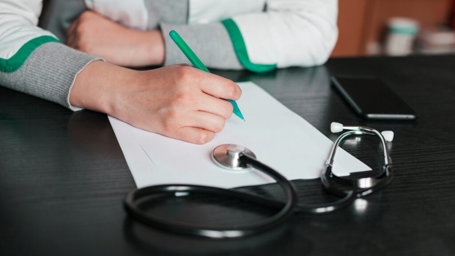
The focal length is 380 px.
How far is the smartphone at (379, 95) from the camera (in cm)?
59.9
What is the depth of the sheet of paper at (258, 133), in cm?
42.3
